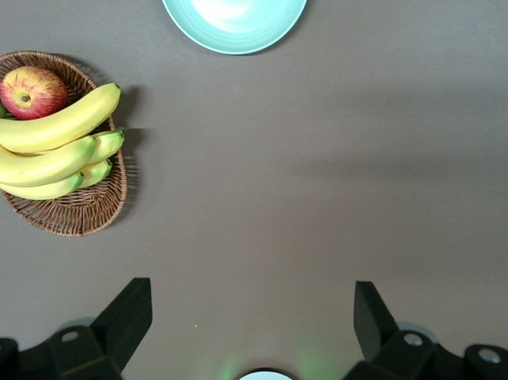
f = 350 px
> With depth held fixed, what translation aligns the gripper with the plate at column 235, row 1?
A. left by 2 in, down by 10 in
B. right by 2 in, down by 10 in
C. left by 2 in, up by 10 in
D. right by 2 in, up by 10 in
C. left by 2 in, up by 10 in
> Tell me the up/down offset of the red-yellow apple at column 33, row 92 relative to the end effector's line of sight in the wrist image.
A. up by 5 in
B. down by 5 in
A. up by 5 in
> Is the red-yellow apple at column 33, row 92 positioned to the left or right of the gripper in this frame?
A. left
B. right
A. left
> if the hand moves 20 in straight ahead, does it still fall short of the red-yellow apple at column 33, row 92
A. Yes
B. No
B. No
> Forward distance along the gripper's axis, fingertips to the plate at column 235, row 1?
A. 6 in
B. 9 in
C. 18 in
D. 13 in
D. 13 in
